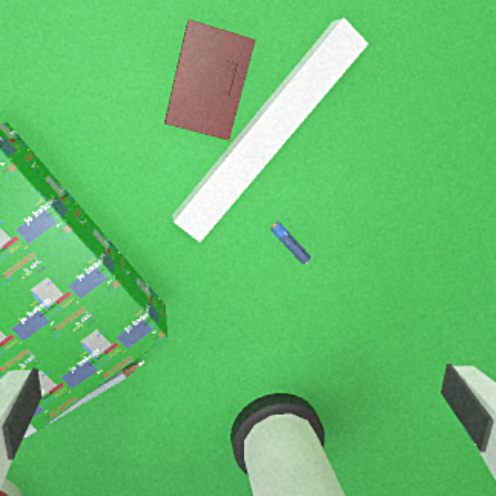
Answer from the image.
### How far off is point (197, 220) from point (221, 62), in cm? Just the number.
12.1

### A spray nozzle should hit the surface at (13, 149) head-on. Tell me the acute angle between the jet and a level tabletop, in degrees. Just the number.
1

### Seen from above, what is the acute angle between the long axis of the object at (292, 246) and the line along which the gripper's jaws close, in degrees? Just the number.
47

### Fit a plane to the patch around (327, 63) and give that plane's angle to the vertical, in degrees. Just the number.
90

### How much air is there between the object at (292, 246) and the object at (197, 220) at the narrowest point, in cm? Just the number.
4.4

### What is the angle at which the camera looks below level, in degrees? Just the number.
69

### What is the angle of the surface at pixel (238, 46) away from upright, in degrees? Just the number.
90

